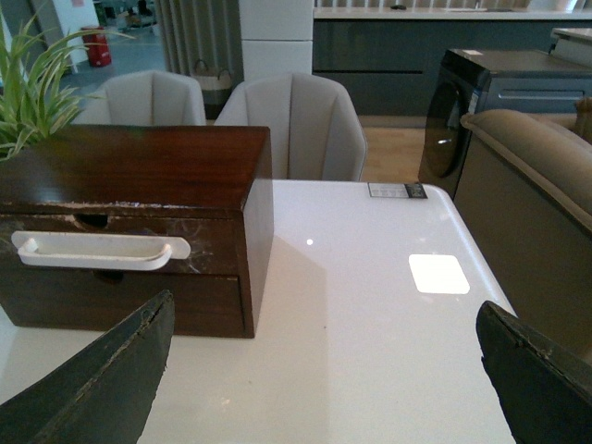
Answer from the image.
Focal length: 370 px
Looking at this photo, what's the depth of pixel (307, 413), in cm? 43.1 centimetres
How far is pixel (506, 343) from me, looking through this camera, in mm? 87 millimetres
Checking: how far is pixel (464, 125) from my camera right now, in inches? 70.0 inches
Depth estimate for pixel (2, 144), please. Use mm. 660 millimetres
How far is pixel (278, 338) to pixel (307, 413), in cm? 11.4 centimetres
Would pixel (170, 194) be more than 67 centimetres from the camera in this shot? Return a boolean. False
